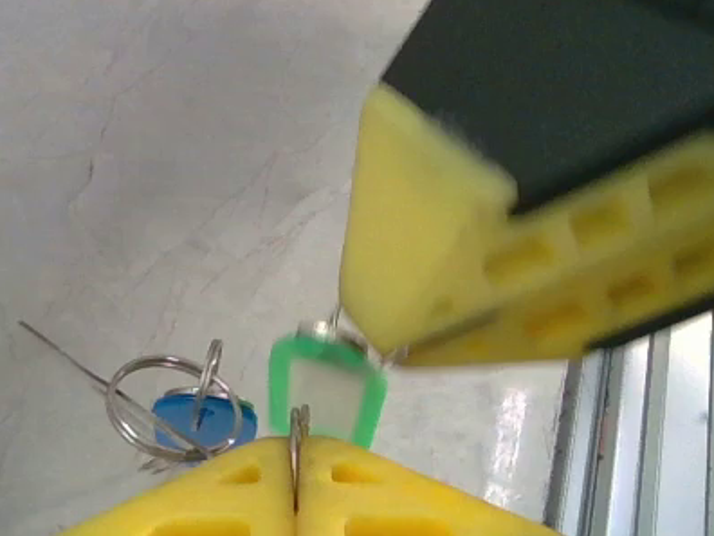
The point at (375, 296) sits 11.3 cm from the camera.
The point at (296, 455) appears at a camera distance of 8.5 cm.
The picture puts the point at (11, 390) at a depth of 26.7 cm.
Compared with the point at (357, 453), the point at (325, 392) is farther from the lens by 2.9 cm.
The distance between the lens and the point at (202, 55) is 36.5 cm.
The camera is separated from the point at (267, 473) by 8.1 cm.
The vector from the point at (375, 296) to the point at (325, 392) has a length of 1.8 cm.
